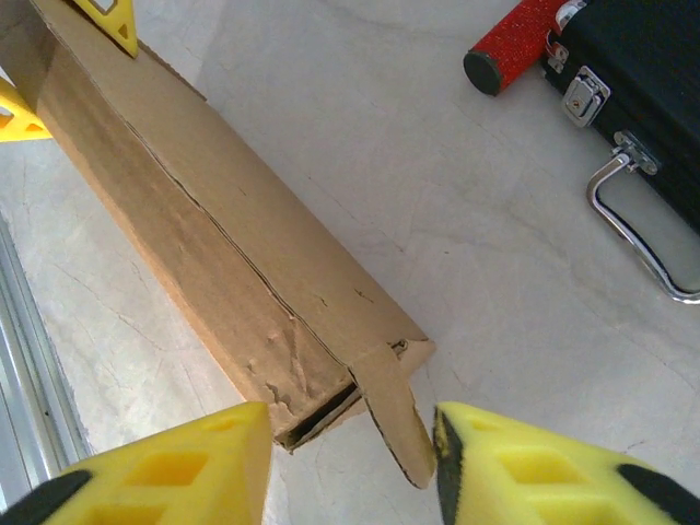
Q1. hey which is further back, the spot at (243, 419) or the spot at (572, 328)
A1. The spot at (572, 328)

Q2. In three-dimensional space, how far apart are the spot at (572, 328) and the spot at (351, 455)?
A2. 0.169 metres

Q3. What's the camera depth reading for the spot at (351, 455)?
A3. 0.287 metres

